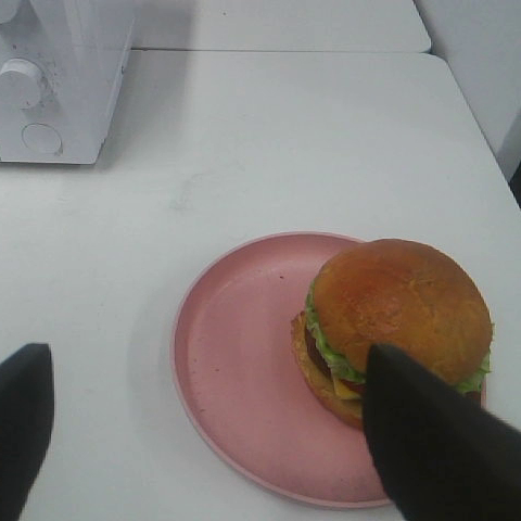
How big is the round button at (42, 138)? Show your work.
Actual size ≈ 3.5 cm
Opposite edges: (23, 138), (61, 138)
Size in the image = 61 - 23 = 38 px
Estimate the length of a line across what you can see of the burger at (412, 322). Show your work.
Actual size ≈ 12.5 cm
Opposite edges: (294, 352), (485, 304)
Size in the image = sqrt((485 - 294)^2 + (352 - 304)^2) = 197 px
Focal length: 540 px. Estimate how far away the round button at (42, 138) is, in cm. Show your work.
Depth = focal length * actual size / size in the image = 540 * 3.5 / 38 = 49.7 cm
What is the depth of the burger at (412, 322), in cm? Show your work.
Depth = focal length * actual size / size in the image = 540 * 12.5 / 197 = 34.3 cm
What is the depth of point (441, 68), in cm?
67.0
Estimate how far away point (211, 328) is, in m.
0.410
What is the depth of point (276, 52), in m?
0.697
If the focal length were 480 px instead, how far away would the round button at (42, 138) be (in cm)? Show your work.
Depth = focal length * actual size / size in the image = 480 * 3.5 / 38 = 44.2 cm
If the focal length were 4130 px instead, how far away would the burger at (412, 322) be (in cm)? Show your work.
Depth = focal length * actual size / size in the image = 4130 * 12.5 / 197 = 262.1 cm
